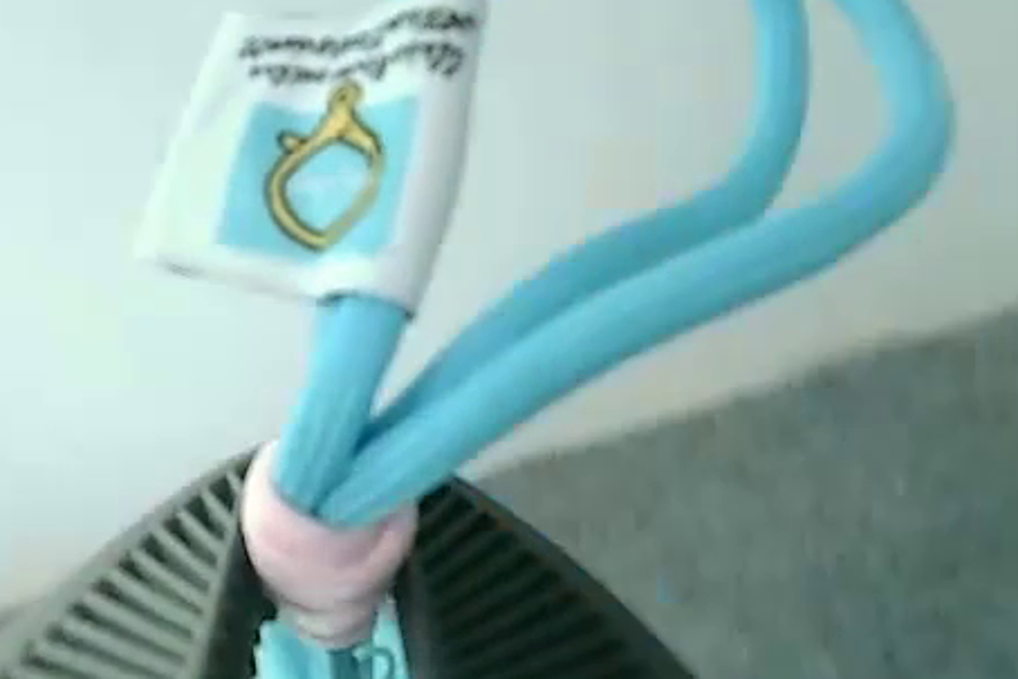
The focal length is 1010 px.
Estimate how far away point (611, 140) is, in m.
0.43
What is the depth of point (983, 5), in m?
0.39
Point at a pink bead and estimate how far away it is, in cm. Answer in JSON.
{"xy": [328, 556], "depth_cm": 10.4}
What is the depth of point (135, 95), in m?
0.42
